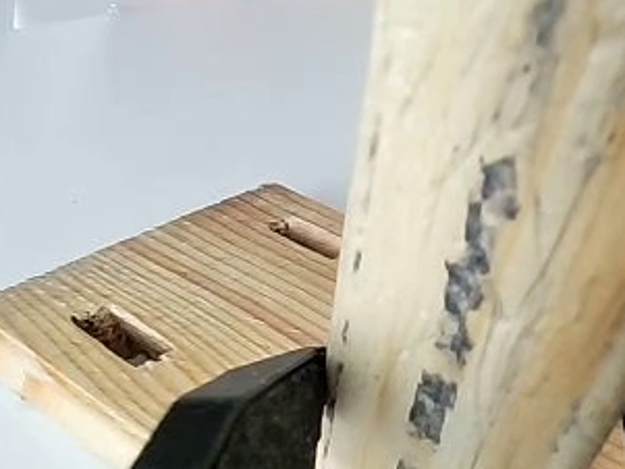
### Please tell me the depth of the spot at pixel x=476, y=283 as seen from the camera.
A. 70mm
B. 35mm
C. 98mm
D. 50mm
A. 70mm

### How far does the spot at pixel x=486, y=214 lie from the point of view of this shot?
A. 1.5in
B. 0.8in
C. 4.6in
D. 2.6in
D. 2.6in

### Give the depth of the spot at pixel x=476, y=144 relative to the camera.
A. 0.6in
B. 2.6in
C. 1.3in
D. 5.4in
B. 2.6in

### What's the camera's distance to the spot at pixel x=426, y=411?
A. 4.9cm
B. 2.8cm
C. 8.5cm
C. 8.5cm

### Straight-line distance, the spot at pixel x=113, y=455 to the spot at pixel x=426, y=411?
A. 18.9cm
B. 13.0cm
B. 13.0cm

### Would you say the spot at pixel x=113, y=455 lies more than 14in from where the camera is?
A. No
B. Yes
A. No

